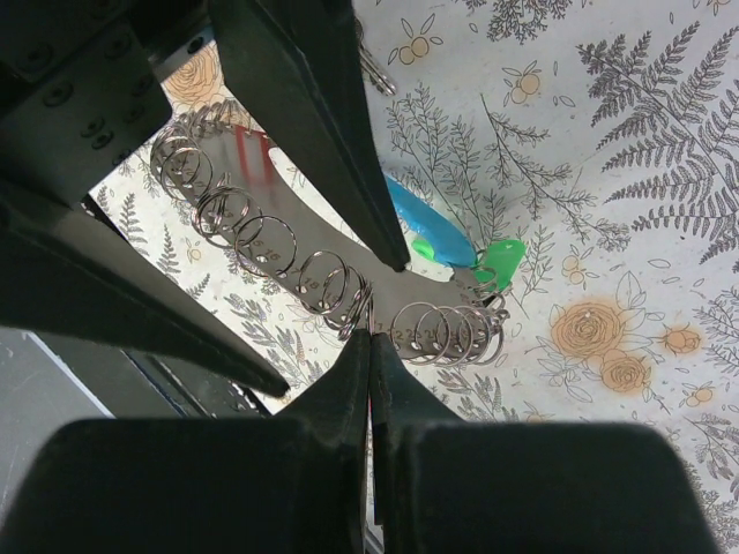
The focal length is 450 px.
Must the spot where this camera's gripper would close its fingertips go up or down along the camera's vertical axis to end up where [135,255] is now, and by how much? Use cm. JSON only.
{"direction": "up", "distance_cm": 2.5}

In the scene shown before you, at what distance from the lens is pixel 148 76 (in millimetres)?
107

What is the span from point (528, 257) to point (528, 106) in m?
0.086

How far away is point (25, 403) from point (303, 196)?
0.326 metres

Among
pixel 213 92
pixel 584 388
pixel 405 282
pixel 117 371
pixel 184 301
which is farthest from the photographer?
pixel 117 371

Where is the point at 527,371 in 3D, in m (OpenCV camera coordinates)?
(0.103, 0.060, 0.303)

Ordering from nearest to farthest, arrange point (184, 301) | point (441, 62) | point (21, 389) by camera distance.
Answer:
point (184, 301)
point (441, 62)
point (21, 389)

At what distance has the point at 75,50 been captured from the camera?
3.29 inches

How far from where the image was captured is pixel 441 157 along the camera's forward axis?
257mm

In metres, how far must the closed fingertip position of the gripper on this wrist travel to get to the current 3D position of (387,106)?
0.154

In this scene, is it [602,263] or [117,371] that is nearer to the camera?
[602,263]

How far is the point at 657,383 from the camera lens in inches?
11.46

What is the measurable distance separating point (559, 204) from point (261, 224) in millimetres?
175

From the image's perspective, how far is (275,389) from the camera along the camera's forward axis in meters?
0.127

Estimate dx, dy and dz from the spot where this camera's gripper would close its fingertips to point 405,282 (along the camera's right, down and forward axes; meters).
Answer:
(0.013, -0.019, 0.018)

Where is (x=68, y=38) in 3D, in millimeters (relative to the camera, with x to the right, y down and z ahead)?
(-55, -44, 81)

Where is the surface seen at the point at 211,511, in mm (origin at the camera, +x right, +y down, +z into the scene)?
(-11, 15, 30)

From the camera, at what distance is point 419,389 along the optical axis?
0.305ft

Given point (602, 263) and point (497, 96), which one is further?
point (602, 263)

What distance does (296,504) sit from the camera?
0.034 meters

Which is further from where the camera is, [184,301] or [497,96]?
[497,96]

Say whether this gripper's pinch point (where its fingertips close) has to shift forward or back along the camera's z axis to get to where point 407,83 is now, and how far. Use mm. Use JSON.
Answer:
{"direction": "forward", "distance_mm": 95}

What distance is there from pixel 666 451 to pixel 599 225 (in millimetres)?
253

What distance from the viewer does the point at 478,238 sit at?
0.892ft

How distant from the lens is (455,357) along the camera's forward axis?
0.544 ft

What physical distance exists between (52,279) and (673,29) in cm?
27.2

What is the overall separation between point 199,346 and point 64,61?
0.204ft
